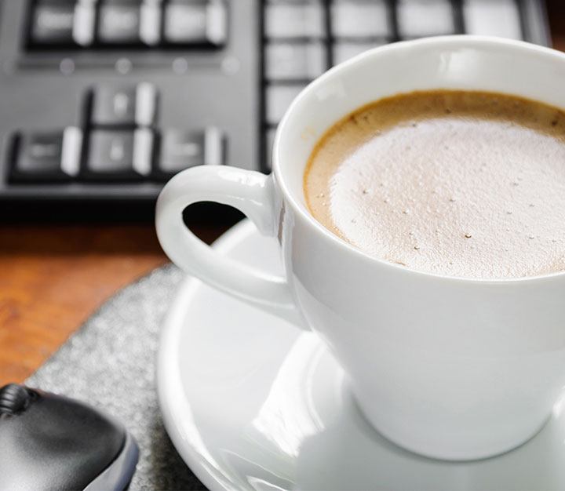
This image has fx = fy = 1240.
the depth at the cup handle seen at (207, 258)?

Approx. 10.5 inches.

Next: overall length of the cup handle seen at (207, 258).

Approx. 1.6 inches.

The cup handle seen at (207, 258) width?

Approx. 0.9 inches.

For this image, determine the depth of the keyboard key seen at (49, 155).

Approx. 12.9 inches.

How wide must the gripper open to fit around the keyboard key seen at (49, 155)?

Approx. 0.7 inches.

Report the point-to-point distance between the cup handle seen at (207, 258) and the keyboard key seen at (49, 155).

Approx. 3.2 inches.

